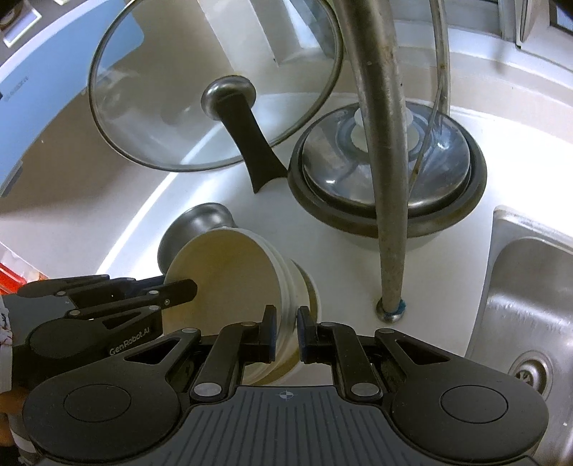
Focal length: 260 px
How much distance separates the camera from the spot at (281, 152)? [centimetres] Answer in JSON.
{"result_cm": 42.7}
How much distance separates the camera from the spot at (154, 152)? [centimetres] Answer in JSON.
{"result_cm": 38.9}
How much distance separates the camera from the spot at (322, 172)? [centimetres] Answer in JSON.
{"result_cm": 23.2}
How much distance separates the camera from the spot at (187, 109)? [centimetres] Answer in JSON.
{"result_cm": 42.3}
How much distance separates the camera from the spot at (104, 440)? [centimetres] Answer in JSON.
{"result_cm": 3.3}
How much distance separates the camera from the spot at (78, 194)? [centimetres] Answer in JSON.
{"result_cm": 30.6}
